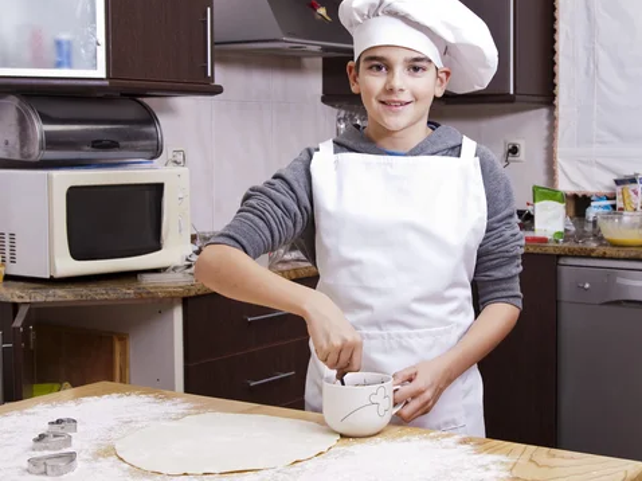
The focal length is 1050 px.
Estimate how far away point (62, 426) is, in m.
1.375
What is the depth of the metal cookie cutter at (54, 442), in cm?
131.4
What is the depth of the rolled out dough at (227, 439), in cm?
132.2
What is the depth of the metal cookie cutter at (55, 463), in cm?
122.0
